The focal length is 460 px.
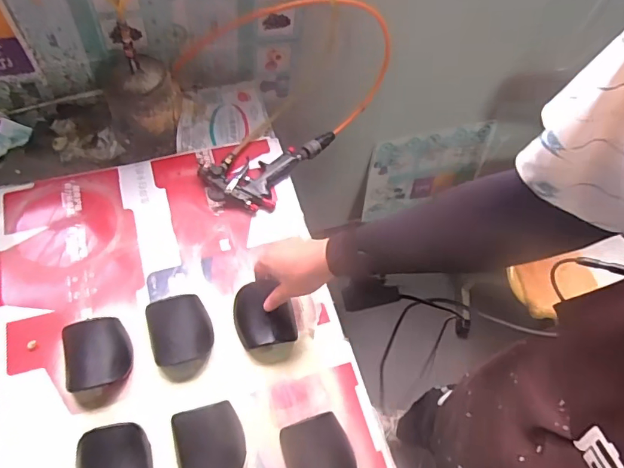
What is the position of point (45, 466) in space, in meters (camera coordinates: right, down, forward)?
(-0.335, 0.293, 0.575)

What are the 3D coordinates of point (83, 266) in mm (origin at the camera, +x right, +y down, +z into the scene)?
(-356, 51, 714)

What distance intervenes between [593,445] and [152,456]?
498 mm

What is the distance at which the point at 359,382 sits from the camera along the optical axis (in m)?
0.651

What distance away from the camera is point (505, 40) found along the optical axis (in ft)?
4.104

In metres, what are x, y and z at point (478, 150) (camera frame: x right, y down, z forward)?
(0.535, -0.270, 1.471)

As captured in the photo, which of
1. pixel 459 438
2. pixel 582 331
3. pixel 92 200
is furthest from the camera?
pixel 92 200

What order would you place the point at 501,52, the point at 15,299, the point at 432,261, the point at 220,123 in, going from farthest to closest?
the point at 501,52, the point at 220,123, the point at 15,299, the point at 432,261

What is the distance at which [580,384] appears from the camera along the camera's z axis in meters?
0.301

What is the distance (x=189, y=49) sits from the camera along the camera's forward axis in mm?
856

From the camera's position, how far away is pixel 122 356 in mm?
634

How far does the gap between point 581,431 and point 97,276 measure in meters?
0.654

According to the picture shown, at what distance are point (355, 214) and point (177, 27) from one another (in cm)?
85.5

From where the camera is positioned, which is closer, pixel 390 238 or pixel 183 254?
pixel 390 238

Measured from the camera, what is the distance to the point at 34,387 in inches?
24.40

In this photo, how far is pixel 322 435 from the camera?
580 mm

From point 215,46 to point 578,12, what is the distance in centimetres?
93.8

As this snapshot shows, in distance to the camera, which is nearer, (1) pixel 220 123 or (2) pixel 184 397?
(2) pixel 184 397

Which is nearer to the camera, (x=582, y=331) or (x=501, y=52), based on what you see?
(x=582, y=331)

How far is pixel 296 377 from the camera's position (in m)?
0.643

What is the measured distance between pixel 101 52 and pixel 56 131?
0.163 meters

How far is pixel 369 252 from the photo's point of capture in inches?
20.43

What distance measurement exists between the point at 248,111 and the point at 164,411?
22.05 inches
